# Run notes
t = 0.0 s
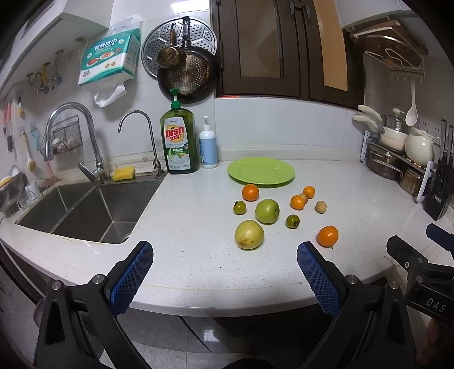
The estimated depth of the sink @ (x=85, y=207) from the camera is 20 inches.
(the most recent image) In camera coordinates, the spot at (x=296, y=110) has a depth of 23 inches.
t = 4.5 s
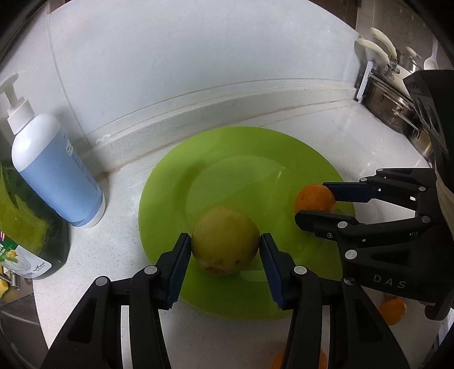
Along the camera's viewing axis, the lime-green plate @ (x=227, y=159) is 8 inches out.
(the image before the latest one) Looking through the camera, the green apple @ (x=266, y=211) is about 13 inches away.
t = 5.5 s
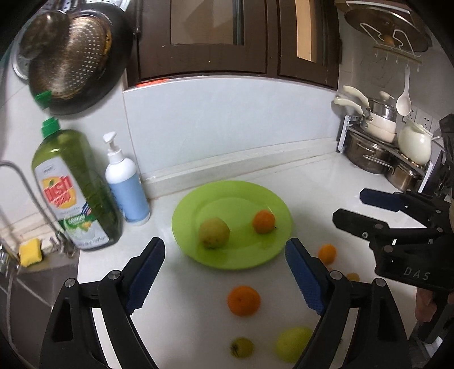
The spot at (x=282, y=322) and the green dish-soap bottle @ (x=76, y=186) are 14 inches apart.
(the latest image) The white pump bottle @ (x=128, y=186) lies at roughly 10 inches from the camera.
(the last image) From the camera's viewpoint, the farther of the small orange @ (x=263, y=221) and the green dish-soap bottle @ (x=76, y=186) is the small orange.
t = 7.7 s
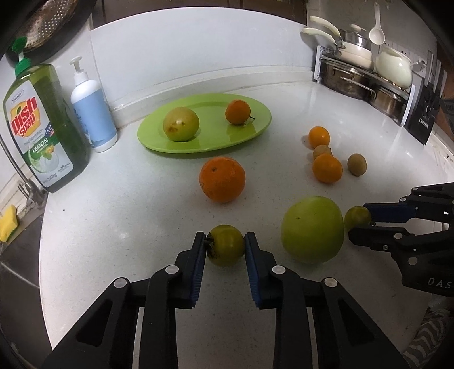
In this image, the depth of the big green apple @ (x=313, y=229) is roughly 4 inches.
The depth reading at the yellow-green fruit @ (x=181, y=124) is 8 inches.
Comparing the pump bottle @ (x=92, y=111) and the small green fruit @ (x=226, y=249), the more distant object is the pump bottle.
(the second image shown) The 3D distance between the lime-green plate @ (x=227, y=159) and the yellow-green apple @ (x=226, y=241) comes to 5 inches.
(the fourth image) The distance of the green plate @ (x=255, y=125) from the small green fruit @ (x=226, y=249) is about 8 inches.
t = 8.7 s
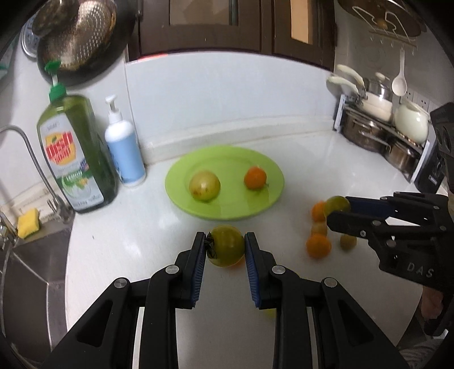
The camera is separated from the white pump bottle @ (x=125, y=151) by 11 inches.
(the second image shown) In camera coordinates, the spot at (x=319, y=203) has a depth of 5 inches.
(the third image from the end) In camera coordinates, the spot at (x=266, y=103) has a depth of 15 inches.
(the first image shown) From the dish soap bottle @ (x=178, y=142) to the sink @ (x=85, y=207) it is 18 inches.
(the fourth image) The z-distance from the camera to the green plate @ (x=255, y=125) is 9 inches.
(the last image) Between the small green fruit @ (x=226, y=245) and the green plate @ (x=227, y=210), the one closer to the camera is the small green fruit.
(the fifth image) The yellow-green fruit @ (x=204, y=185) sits 10 inches from the camera.
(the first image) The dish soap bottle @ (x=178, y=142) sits 21 inches from the camera.
